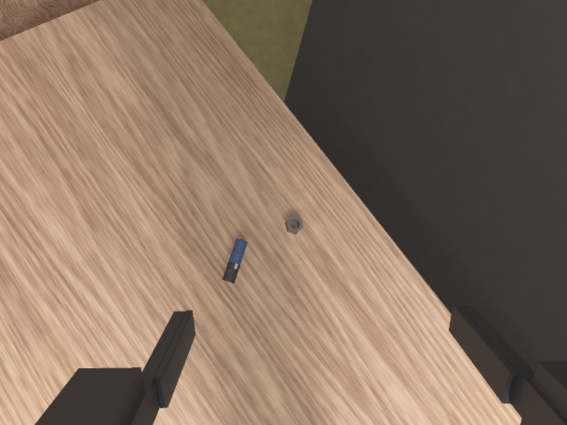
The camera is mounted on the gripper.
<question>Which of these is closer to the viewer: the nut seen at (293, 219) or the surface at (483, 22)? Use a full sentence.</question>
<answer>Of the two, the nut seen at (293, 219) and the surface at (483, 22), the one nearest the camera is the nut seen at (293, 219).</answer>
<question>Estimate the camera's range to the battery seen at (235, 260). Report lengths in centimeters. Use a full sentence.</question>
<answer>The z-distance from the camera to the battery seen at (235, 260) is 36.2 cm.</answer>
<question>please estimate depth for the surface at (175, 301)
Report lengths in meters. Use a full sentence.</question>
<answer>The distance from the camera to the surface at (175, 301) is 0.354 m.</answer>
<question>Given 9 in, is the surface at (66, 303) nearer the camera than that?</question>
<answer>nope</answer>
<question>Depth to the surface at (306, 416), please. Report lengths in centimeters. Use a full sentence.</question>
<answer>The depth of the surface at (306, 416) is 34.7 cm.</answer>
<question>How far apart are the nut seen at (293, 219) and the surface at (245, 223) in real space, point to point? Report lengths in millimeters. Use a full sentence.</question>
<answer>Measured in 3D, the distance from the nut seen at (293, 219) to the surface at (245, 223) is 59 mm.</answer>
